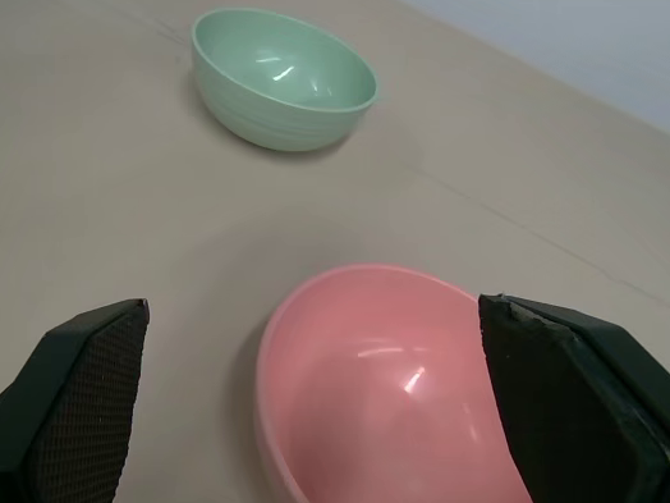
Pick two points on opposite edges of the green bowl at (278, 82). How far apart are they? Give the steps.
Real size ≈ 11.0 cm
Edge pixels: (194, 54), (365, 111)
Size in pixels = √((365 − 194)² + (111 − 54)²) = 180 px
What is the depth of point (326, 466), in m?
0.200
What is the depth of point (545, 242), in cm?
37.0
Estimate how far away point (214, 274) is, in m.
0.259
